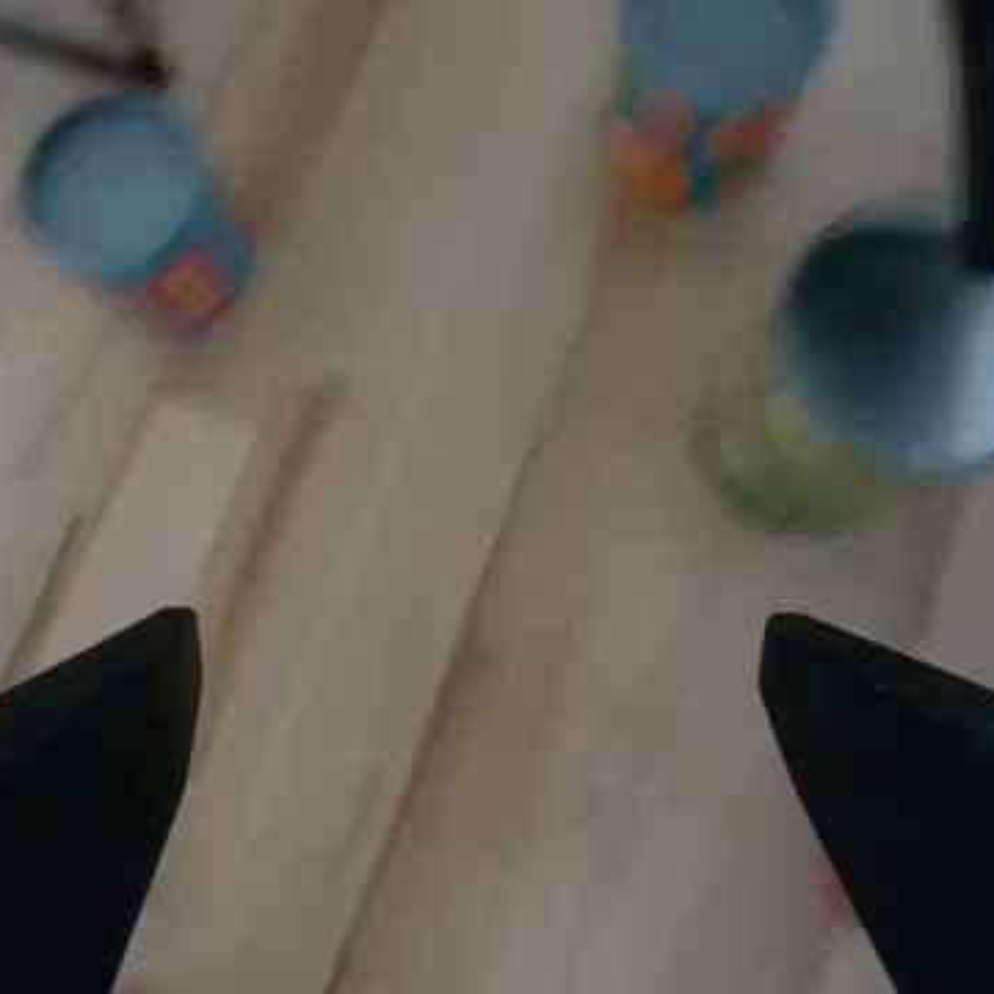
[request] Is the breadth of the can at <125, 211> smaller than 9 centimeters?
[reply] yep
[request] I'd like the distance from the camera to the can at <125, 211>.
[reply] 28.9 centimeters
